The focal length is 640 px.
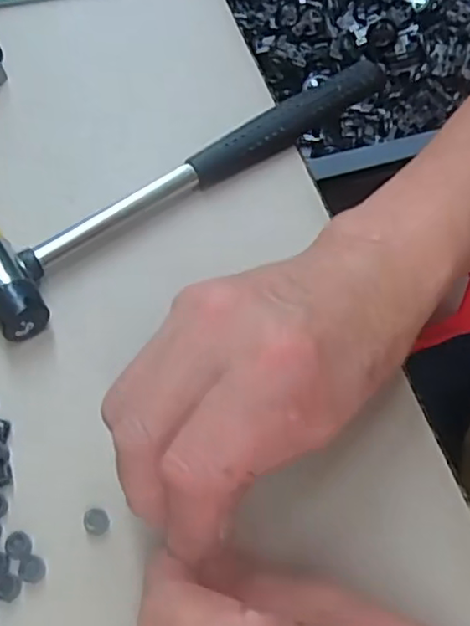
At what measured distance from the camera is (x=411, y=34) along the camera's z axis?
1.908ft

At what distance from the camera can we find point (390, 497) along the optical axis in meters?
0.262

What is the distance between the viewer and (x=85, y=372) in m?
0.285

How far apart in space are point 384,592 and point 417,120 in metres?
0.435

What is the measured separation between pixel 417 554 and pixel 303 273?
0.117 m

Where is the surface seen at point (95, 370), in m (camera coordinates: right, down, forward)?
(-0.063, 0.025, 0.285)

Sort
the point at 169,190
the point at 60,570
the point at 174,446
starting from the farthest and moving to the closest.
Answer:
the point at 169,190, the point at 60,570, the point at 174,446

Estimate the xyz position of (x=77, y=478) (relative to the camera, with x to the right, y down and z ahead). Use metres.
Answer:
(-0.063, 0.065, 0.259)

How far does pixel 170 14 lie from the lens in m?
0.421

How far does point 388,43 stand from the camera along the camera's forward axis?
0.571 metres

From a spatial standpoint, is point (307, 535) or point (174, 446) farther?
point (307, 535)

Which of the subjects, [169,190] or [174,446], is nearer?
[174,446]

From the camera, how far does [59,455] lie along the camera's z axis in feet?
0.864

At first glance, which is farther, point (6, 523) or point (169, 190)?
point (169, 190)

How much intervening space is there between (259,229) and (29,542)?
0.582 ft

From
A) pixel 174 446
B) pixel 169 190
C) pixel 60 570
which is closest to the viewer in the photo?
pixel 174 446

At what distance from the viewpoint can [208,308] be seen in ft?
0.640

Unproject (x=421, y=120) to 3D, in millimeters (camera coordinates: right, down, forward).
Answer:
(167, -174, 568)

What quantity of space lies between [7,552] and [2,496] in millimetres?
21

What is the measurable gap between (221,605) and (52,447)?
0.359 feet

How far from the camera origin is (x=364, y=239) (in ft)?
0.815

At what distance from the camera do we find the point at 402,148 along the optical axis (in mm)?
506

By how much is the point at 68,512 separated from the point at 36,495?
0.048 ft
